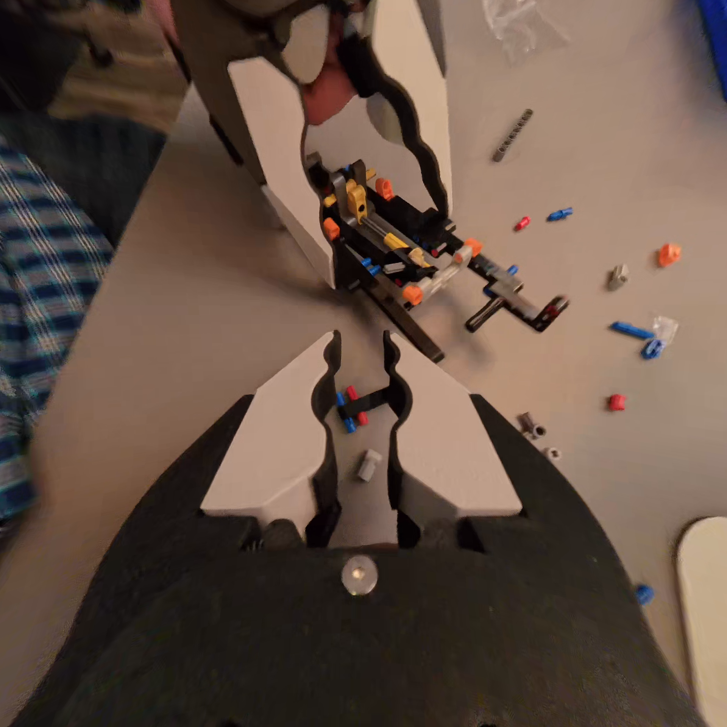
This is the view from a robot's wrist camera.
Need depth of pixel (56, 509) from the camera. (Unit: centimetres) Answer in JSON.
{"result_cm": 15.7}
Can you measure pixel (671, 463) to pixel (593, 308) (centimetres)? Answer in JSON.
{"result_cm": 10.2}
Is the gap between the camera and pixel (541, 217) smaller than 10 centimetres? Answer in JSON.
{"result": false}
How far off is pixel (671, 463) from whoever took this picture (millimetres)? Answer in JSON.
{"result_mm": 177}
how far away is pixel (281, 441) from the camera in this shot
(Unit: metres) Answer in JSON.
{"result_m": 0.077}
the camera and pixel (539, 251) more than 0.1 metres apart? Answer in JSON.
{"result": true}
